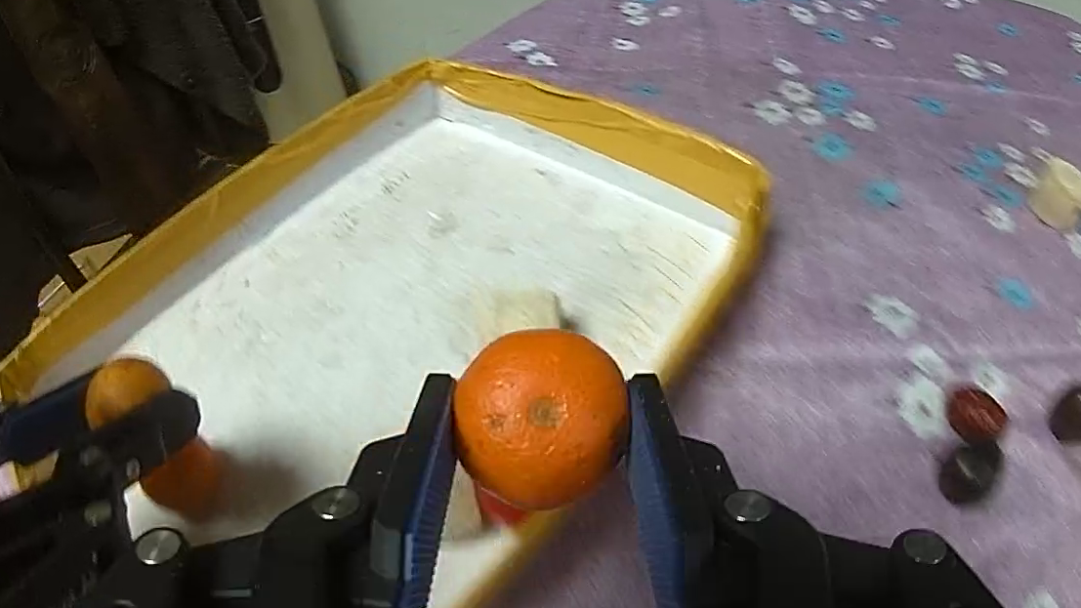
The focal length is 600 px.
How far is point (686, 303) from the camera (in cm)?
24.1
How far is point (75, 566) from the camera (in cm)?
7.6
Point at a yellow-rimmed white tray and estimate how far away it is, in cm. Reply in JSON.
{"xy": [335, 270], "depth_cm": 27.4}
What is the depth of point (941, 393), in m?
0.188
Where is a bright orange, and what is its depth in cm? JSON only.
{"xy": [541, 411], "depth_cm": 9.8}
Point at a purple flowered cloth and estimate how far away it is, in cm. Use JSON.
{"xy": [898, 107], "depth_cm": 33.3}
